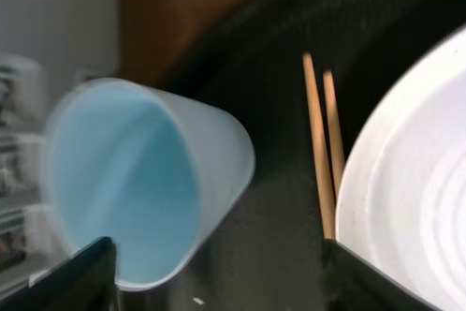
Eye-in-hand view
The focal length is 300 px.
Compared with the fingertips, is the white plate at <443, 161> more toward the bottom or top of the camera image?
Top.

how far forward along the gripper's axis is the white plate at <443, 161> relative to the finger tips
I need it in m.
About 0.051 m.

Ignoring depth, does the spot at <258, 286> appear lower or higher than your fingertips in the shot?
Lower.

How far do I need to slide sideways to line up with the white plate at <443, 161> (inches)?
4.1 in to the right.

